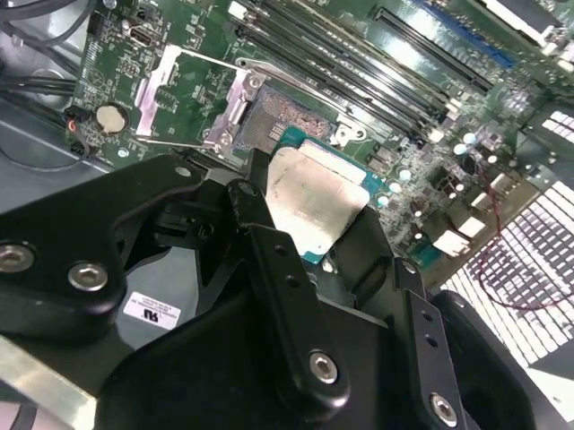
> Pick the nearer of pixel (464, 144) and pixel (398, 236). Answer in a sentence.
Pixel (464, 144) is nearer.
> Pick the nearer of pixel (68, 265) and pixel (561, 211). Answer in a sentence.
Pixel (68, 265) is nearer.
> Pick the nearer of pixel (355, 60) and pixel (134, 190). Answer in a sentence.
Pixel (134, 190) is nearer.
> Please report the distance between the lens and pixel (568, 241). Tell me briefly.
Close to 0.202 metres.
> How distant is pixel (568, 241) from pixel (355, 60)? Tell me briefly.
Looks like 0.167 metres.
